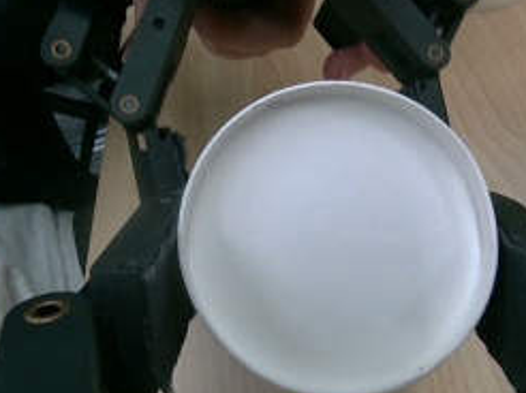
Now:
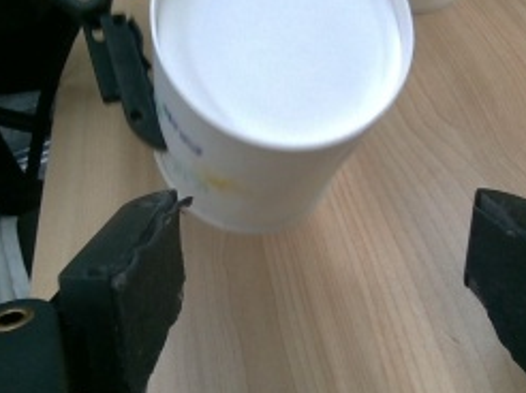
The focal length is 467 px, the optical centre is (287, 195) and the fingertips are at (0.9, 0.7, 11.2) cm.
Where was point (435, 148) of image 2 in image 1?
[498, 160]
